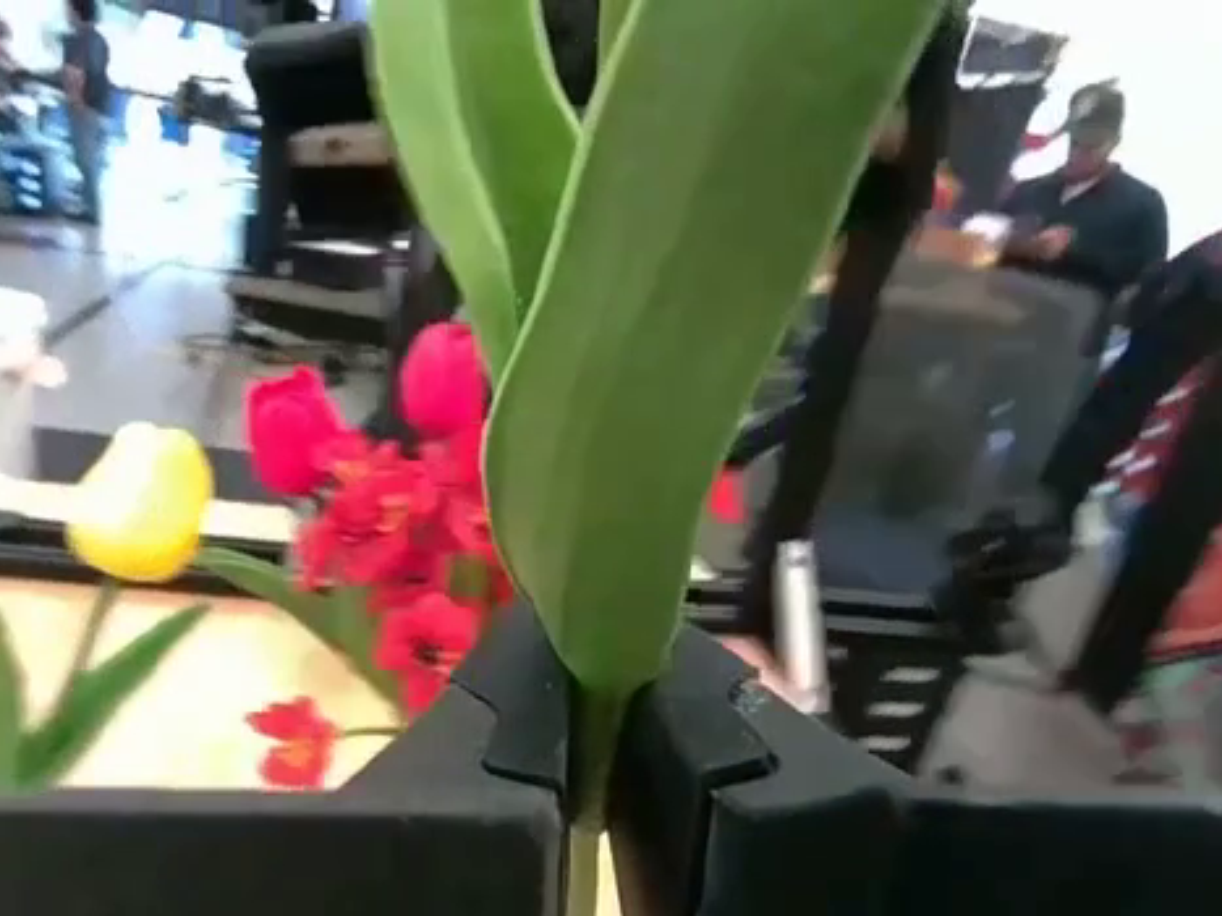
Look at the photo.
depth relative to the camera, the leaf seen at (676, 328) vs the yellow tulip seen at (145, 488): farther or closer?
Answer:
closer
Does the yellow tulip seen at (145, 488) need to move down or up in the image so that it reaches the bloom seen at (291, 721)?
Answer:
down
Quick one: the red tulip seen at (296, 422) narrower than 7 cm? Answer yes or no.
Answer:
Yes
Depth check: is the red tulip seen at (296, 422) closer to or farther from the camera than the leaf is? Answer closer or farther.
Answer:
farther
